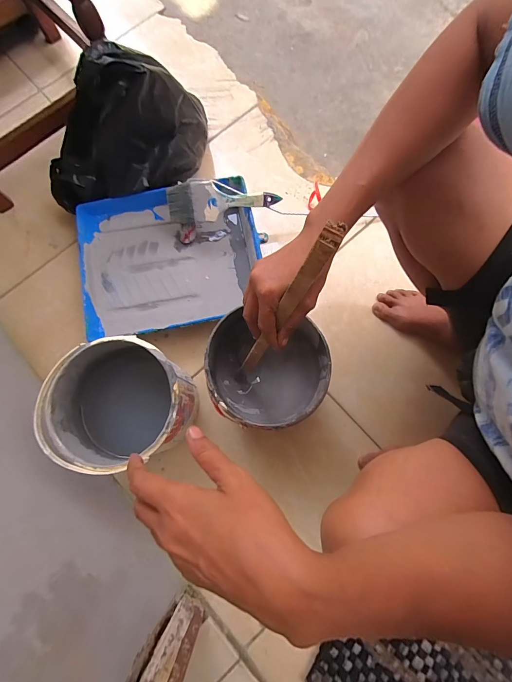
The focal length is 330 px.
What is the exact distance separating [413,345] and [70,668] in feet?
2.18

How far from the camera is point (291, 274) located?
1.081 feet

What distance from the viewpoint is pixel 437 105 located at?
27.4 centimetres

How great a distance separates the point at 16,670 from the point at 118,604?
163 millimetres

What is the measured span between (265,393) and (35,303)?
1.760 ft

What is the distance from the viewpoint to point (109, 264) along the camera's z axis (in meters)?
0.66

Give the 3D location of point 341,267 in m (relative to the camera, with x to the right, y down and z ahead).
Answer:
(0.180, -0.153, 0.683)

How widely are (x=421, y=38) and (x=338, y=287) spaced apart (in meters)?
1.01

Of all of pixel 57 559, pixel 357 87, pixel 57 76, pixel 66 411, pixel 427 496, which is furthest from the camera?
pixel 357 87

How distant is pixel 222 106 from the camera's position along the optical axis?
31.04 inches

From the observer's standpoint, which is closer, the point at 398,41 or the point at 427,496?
the point at 427,496

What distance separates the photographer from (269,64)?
1.00 meters

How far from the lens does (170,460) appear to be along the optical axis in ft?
2.02

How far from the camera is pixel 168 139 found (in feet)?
2.03

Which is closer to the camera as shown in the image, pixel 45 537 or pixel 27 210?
pixel 45 537

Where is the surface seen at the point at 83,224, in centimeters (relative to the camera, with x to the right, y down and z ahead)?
(-34.7, -23.5, 66.0)

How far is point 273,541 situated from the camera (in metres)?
0.18

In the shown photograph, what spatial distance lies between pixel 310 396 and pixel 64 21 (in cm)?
93.3

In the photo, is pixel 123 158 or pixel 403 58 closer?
pixel 123 158

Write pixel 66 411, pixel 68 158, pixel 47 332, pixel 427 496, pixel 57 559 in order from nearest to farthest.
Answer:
pixel 427 496
pixel 57 559
pixel 66 411
pixel 68 158
pixel 47 332

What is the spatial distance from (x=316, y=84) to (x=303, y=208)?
1.767 feet

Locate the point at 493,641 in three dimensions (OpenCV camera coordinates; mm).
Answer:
(150, 190, 206)

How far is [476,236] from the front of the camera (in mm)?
354
